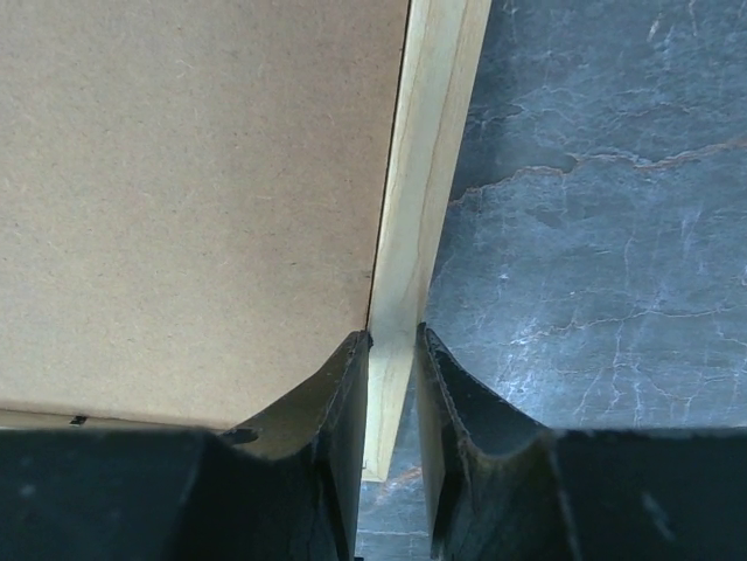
Q1. Looking at the image, is the brown board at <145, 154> situated on the gripper's left or right?
A1. left

Q2. Along the approach axis only, how far from the fingertips to the brown board (cm)? No need to be exact.
A2. 2

Q3. Should you shift left or right to be lined up with the wooden strip at <447, 22>?
A3. right

Q4. How far is the wooden strip at <447, 22> beyond where the jaws currently end, along the gripper axis (cm)? No need to be exact.
A4. 3

